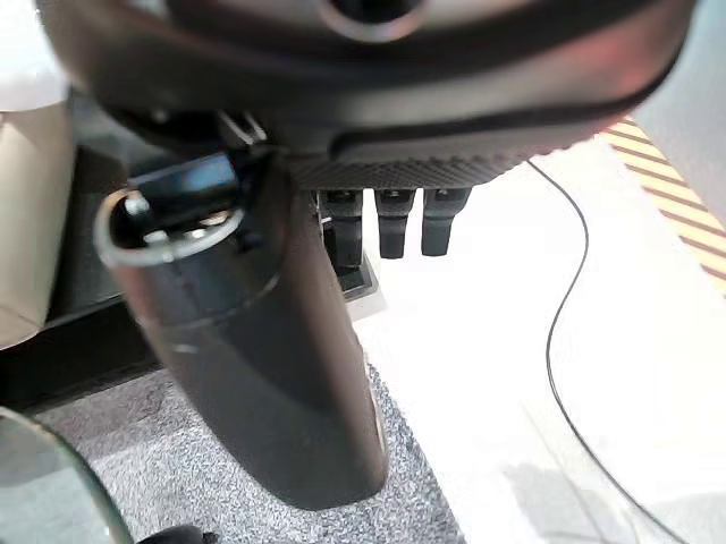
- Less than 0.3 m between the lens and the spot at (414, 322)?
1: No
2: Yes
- 1
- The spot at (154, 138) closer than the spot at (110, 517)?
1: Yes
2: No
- 1
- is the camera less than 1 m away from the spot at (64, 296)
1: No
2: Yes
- 2
